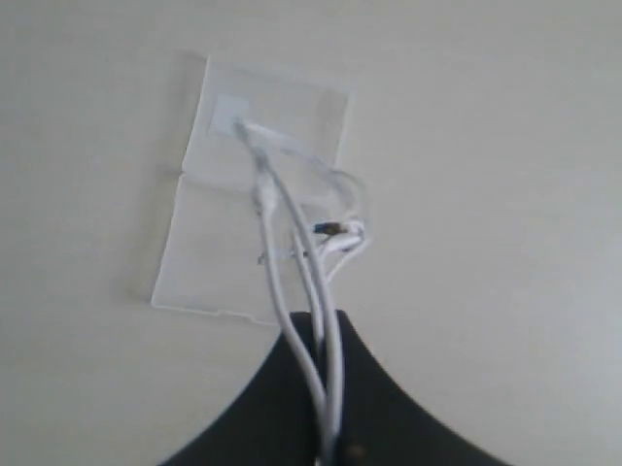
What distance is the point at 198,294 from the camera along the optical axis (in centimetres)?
33.7

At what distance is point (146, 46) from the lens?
36.2 cm

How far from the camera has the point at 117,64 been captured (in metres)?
0.359

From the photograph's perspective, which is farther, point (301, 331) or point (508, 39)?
point (508, 39)

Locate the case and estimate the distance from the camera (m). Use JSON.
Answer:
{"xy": [213, 252], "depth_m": 0.342}

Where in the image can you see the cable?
(263, 199)

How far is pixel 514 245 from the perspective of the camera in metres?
0.361

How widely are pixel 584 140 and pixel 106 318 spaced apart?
1.249 feet

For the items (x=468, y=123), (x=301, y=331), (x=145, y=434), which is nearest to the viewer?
(x=301, y=331)

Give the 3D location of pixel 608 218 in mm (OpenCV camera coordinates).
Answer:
(229, 4, 370)

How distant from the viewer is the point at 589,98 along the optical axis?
38.4 cm

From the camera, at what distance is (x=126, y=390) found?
327mm

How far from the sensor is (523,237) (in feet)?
1.188

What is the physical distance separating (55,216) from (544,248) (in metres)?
0.356

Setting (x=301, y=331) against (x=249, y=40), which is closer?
(x=301, y=331)

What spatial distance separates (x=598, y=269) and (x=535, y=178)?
82 millimetres

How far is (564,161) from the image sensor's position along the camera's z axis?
374mm

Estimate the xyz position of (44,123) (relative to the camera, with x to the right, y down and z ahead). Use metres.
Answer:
(-0.191, -0.065, 0.348)

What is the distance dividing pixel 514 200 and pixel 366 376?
318 mm
